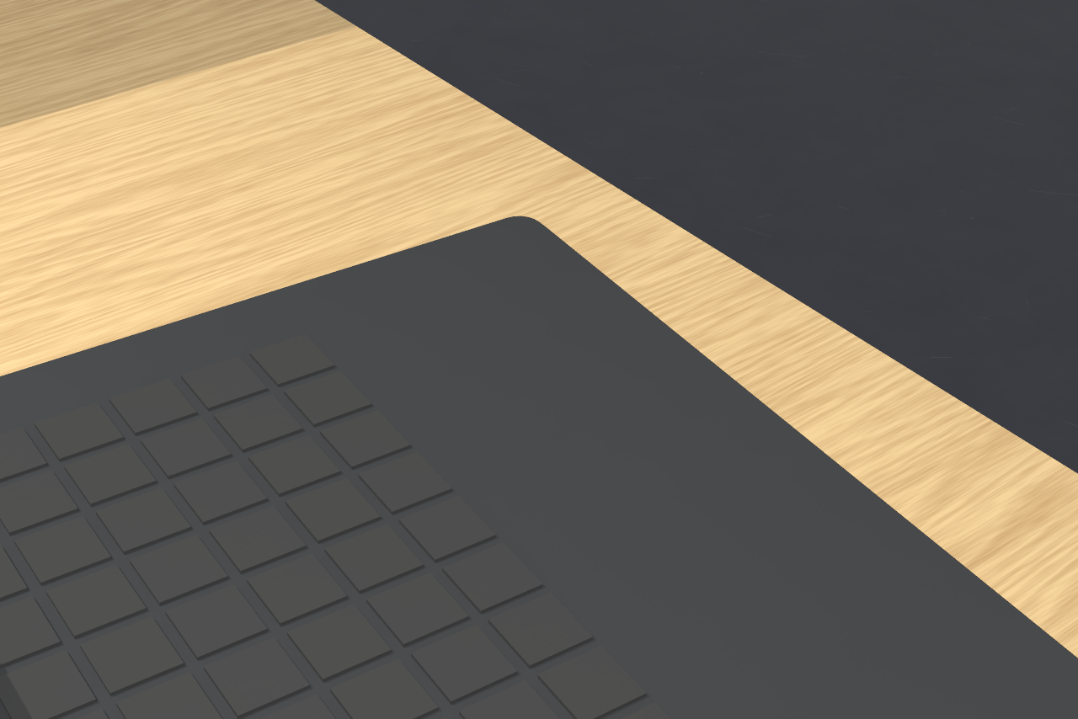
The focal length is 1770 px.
| the point at (248, 543) depth value | 39 centimetres |
| the point at (953, 72) or the point at (344, 411) in front | the point at (344, 411) |
| the point at (463, 81) z-depth | 196 centimetres |
| the point at (787, 172) depth from viewpoint | 182 centimetres |
| depth reading for the point at (130, 658) | 36 centimetres |
| the point at (718, 627) depth estimate | 38 centimetres |
| 3D distance between the point at (344, 411) and the point at (248, 543) | 5 centimetres |
